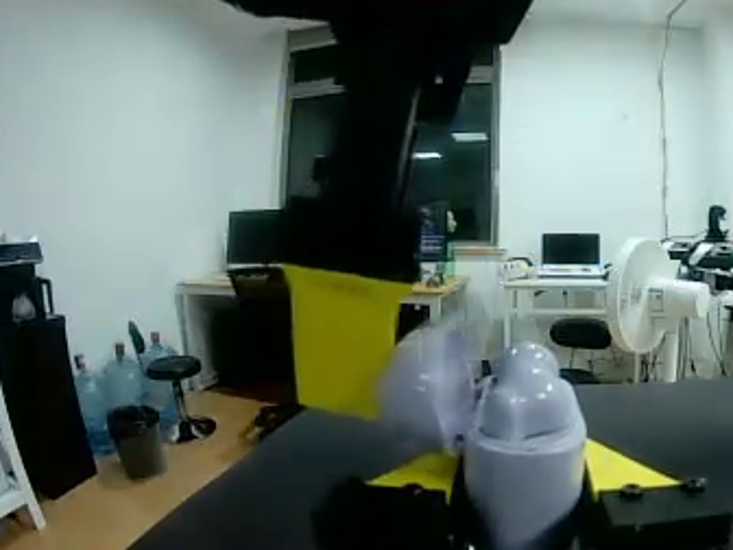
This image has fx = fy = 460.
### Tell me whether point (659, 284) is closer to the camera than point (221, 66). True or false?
True.

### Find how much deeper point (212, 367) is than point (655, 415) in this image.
2.59 metres.

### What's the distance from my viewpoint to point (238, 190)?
3.31 metres.

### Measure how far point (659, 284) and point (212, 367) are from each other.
2.83 metres.

